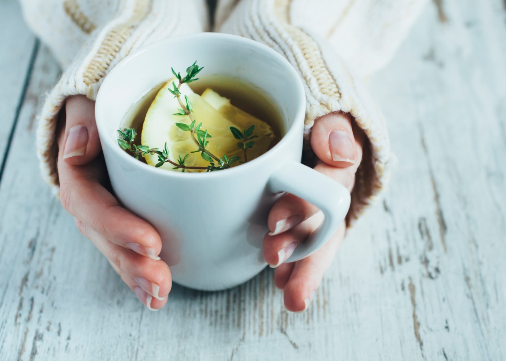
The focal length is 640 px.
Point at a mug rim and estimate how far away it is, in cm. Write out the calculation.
Location: (201, 175)
Edge pixels: (96, 118), (304, 96)
Size in the image = √((304 − 96)² + (118 − 96)²) = 209 px
Physical size ≈ 8.2 cm
Distance = focal length × physical size ÷ size in the image = 640 × 8.2 ÷ 209 = 25.1 cm
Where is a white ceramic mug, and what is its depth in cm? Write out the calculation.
Location: (224, 196)
Edge pixels: (166, 39), (259, 271)
Size in the image = √((259 − 166)² + (271 − 39)²) = 250 px
Physical size ≈ 10.3 cm
Distance = focal length × physical size ÷ size in the image = 640 × 10.3 ÷ 250 = 26.4 cm
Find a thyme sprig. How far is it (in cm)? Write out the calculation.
Location: (193, 134)
Edge pixels: (118, 131), (253, 142)
Size in the image = √((253 − 118)² + (142 − 131)²) = 135 px
Physical size ≈ 5.6 cm
Distance = focal length × physical size ÷ size in the image = 640 × 5.6 ÷ 135 = 26.5 cm
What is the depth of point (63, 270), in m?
0.34
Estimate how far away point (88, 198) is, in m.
0.29
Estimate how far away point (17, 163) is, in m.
0.39
